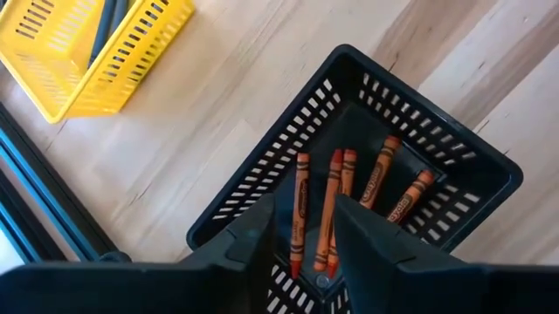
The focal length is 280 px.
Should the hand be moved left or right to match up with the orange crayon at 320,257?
From what I can see, right.

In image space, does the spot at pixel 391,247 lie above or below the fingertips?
The spot at pixel 391,247 appears below the fingertips in the image.

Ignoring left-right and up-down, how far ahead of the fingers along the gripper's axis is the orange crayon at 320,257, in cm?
Approx. 6.7 centimetres.

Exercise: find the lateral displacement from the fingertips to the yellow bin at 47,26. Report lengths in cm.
Looks like 22.3 centimetres left.

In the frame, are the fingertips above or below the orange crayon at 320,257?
The fingertips appear above the orange crayon at 320,257 in the frame.

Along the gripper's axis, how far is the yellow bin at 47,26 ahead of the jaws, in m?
Close to 0.182 metres.

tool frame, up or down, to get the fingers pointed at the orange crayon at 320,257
You'd move down.

